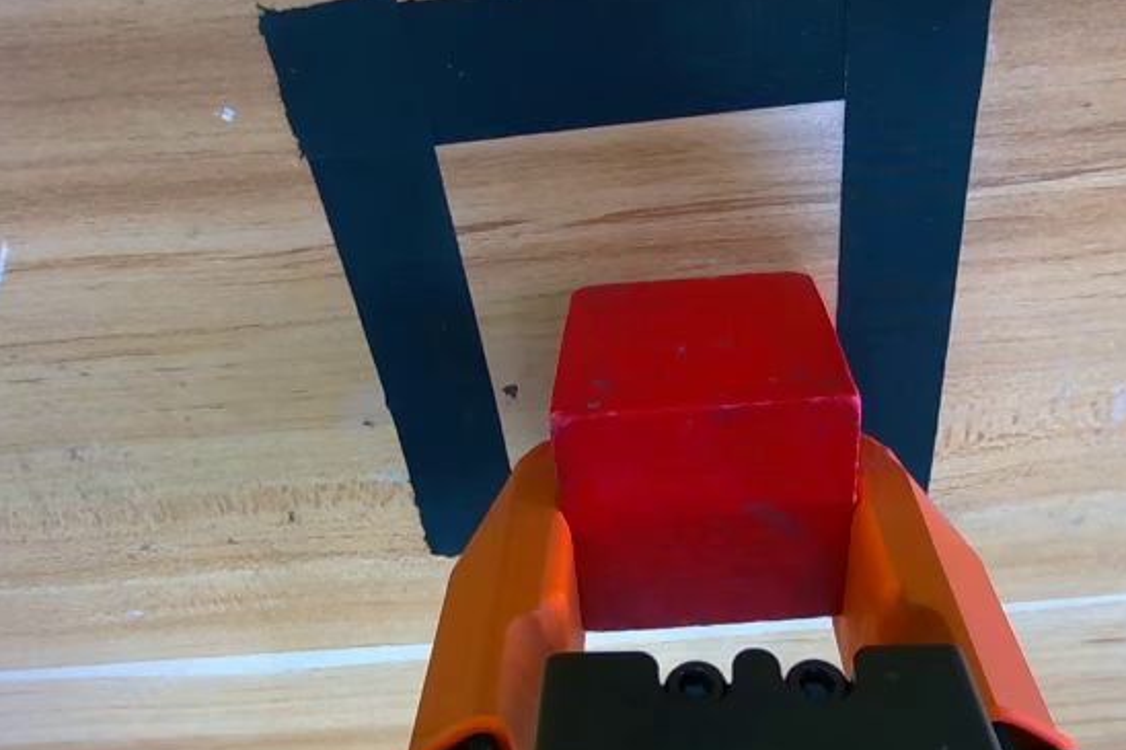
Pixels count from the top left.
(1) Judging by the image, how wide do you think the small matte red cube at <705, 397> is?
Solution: About 4.1cm.
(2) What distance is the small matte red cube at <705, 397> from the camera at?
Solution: About 10.8cm.
